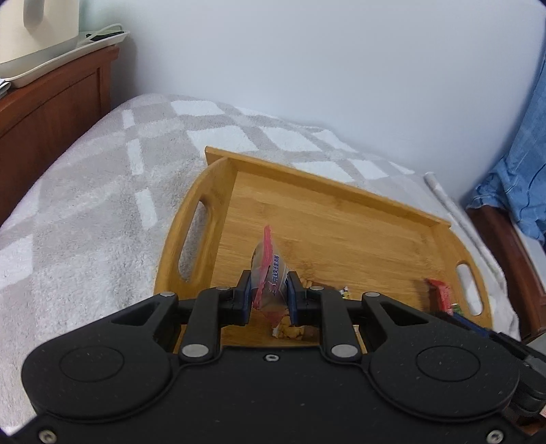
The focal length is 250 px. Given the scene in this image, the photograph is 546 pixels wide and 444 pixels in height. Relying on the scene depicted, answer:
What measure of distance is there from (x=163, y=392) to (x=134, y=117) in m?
0.429

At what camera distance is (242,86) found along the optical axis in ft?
1.558

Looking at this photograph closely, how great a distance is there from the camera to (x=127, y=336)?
59 mm

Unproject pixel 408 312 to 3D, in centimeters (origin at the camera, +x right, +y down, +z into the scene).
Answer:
(5.0, 3.5, 7.8)

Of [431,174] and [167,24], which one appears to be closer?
[167,24]

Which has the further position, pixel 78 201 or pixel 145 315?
pixel 78 201

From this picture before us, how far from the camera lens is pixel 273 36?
393 millimetres

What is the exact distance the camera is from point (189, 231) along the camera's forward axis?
0.206 m

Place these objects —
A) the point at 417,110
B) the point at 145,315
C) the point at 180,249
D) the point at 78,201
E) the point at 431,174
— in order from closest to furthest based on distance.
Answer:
the point at 145,315
the point at 180,249
the point at 78,201
the point at 417,110
the point at 431,174

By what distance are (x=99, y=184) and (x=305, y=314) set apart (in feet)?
0.860

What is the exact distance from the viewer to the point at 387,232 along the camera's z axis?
29.5 cm

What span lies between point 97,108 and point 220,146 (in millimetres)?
286

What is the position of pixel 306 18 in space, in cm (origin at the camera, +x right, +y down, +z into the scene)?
(6.5, -36.1, 36.2)

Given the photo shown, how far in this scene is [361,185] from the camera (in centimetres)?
38.0

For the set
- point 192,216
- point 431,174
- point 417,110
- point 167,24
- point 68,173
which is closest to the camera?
point 192,216

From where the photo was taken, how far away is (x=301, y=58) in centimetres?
42.2

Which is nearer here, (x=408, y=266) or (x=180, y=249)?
(x=180, y=249)

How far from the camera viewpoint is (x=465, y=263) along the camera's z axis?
0.885 feet

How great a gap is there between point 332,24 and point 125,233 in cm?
47.3

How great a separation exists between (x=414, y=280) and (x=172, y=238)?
25.5 centimetres

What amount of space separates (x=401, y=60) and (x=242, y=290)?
0.521 meters

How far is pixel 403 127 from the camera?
0.498 metres

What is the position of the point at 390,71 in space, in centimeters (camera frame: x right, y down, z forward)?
(24.1, -29.1, 41.4)
